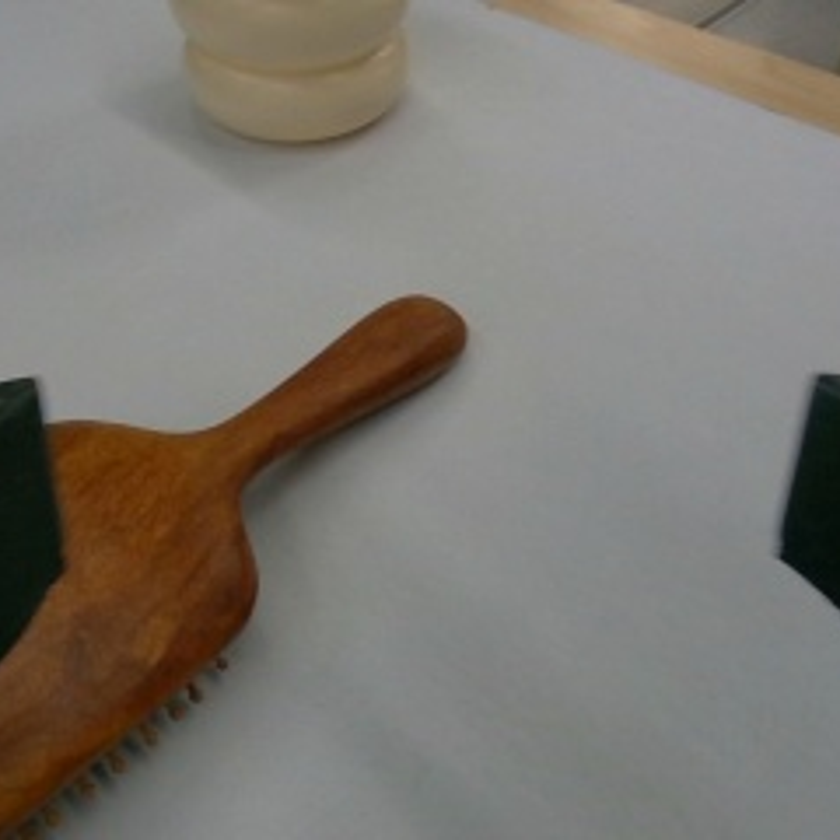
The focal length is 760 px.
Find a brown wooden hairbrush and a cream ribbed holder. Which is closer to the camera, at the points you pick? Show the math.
Brown wooden hairbrush: pixel (148, 603), depth ≈ 17.6 cm
Cream ribbed holder: pixel (299, 61), depth ≈ 30.6 cm
Comparison: 17.6 < 30.6
Closer: brown wooden hairbrush
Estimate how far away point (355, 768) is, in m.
0.175
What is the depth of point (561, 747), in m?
0.178
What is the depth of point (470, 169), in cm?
32.5
